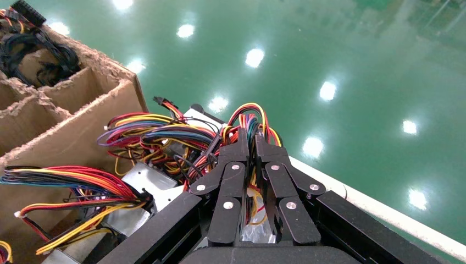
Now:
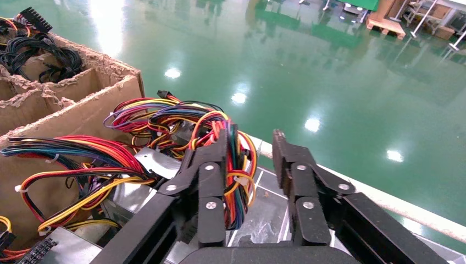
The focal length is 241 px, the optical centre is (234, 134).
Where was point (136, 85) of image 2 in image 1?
[131, 91]
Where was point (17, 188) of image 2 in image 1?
[16, 214]
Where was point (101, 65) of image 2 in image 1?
[97, 65]
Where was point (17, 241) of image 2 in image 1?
[26, 245]
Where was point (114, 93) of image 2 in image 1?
[109, 103]
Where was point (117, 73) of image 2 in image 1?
[113, 75]
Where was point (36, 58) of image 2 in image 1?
[32, 55]
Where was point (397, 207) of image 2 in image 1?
[390, 217]
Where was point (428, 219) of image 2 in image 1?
[420, 230]
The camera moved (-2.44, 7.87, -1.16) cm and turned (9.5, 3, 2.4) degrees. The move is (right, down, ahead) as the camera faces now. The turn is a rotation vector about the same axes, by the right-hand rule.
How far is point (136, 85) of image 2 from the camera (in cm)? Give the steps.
Match in image 1: (131, 91)
Lens distortion: small
Corrected for the turn = (131, 91) rotated by (-9.5, -3, -2.4) degrees = (116, 135)
Disparity in y = 135 - 85 = 50 px
Pixels from centre = 135 - 134 = 1 px
Depth = (focal length * move down - pixels from centre * move ahead) / disparity = (241 * 7.87 - 1 * (-1.16)) / 50 = (1896.67 - (-1.16)) / 50 = 1897.83 / 50 = 38.0 cm
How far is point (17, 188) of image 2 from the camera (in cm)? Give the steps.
Match in image 1: (16, 214)
Lens distortion: small
Corrected for the turn = (16, 214) rotated by (-9.5, -3, -2.4) degrees = (-22, 278)
Disparity in y = 278 - 188 = 90 px
Pixels from centre = 278 - 134 = 144 px
Depth = (focal length * move down - pixels from centre * move ahead) / disparity = (241 * 7.87 - 144 * (-1.16)) / 90 = (1896.67 - (-167.04)) / 90 = 2063.71 / 90 = 22.9 cm
